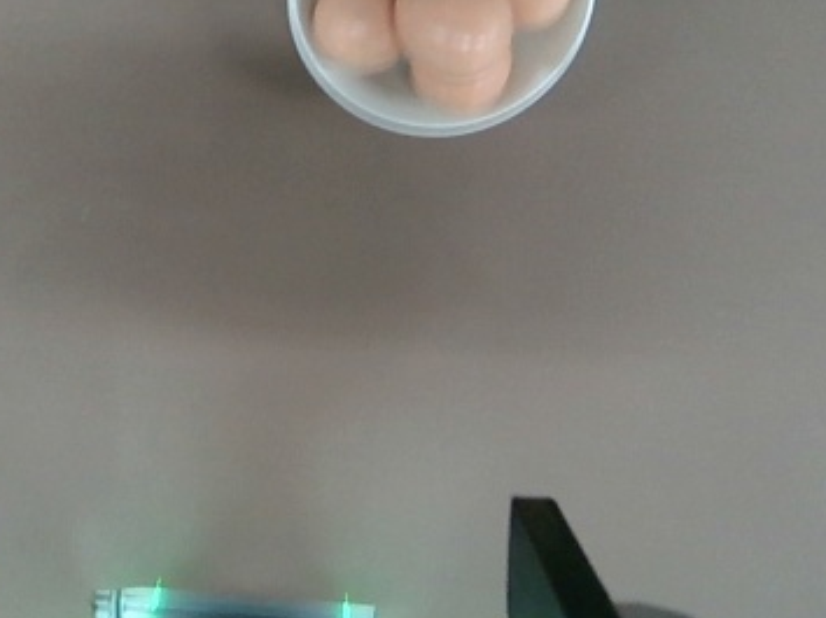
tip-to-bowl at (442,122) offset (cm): right: 6.8, up: 6.1, forward: 22.3
